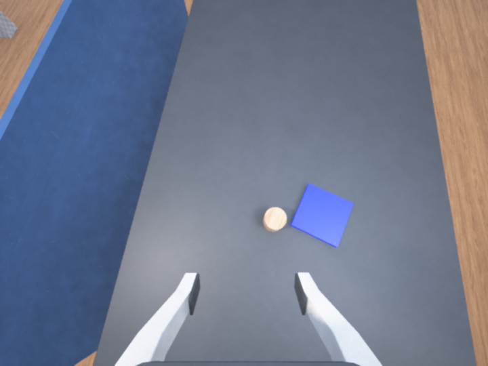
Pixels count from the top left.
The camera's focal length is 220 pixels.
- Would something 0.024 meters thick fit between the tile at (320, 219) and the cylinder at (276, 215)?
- no
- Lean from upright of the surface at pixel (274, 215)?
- approximately 90°
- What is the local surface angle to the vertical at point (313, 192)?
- approximately 90°
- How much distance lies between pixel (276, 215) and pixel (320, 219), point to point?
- approximately 0.102 meters
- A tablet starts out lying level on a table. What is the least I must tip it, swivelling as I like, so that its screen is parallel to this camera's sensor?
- approximately 18°
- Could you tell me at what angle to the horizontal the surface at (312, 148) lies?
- approximately 0°
